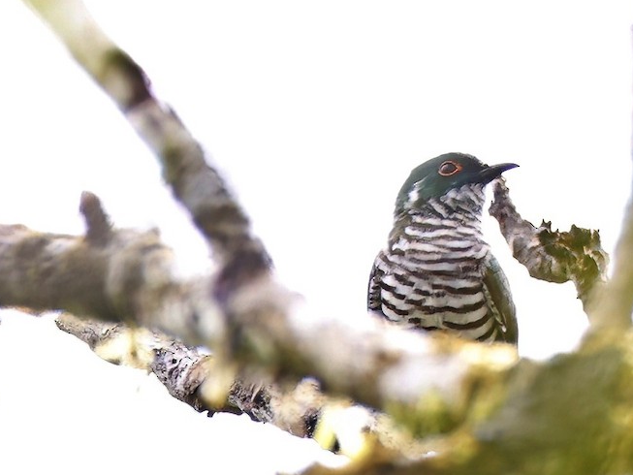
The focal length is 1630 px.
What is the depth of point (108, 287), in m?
0.281
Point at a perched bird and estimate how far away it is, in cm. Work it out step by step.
Pixel: (443, 255)
Endpoints: (438, 155), (453, 332)
Span in the image = √((453 − 438)² + (332 − 155)²) = 178 px
True span ≈ 5.8 cm
Depth = focal length × true span ÷ span in the image = 1630 × 5.8 ÷ 178 = 53.1 cm
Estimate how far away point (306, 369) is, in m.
0.266
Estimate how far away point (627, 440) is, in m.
0.259
